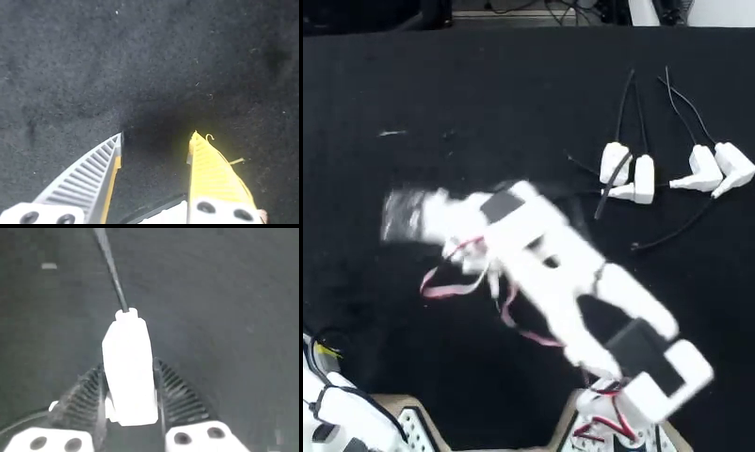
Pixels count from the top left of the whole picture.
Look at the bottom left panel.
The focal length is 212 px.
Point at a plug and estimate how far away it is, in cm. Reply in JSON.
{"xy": [127, 363], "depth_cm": 11.0}
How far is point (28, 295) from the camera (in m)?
0.131
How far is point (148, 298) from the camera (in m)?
0.145
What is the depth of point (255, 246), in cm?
14.6
